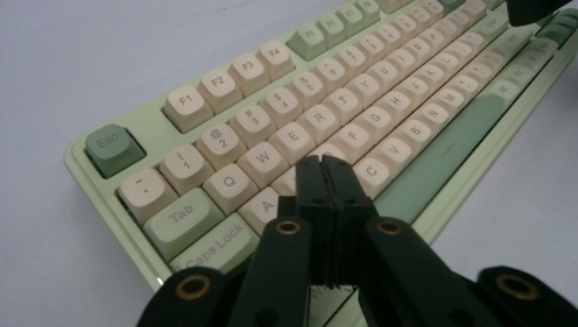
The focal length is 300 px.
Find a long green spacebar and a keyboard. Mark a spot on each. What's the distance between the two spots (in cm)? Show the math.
Long green spacebar: pixel (408, 194), depth ≈ 13.5 cm
Keyboard: pixel (400, 85), depth ≈ 17.4 cm
Difference across the image ≈ 6.1 cm
Depth difference = 17.4 − 13.5 = 3.9 cm
Distance = √(difference across the image² + depth difference²) = √(6.1² + 3.9²) = 7.2 cm
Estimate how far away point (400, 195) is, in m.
0.134
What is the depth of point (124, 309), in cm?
12.4
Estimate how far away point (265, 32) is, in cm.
23.6
